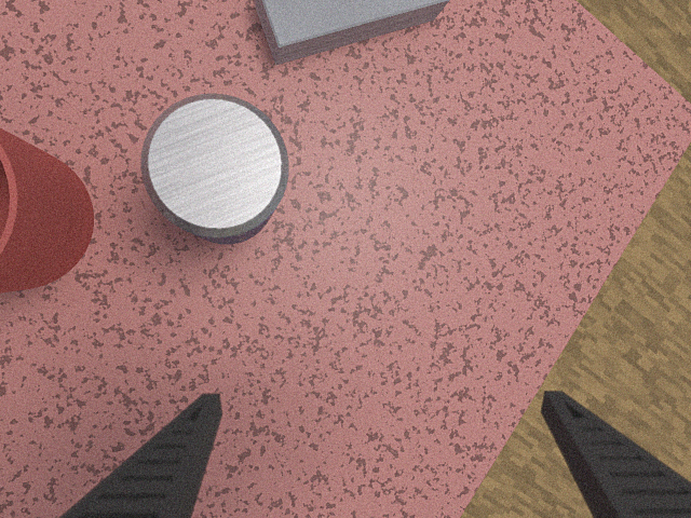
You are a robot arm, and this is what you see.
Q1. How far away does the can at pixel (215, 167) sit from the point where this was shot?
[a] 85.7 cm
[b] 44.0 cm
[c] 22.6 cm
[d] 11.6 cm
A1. c

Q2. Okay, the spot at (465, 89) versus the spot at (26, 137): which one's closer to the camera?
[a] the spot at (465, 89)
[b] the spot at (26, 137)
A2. b

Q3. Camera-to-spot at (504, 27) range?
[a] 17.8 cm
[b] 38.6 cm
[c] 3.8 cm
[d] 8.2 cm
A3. b

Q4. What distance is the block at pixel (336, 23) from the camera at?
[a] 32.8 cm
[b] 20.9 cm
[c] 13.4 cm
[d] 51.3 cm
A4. a

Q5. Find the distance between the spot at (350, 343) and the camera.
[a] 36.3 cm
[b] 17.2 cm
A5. a

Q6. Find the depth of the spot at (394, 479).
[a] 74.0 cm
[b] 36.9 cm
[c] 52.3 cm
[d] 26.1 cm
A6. b

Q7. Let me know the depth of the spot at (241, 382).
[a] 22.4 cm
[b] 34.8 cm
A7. b

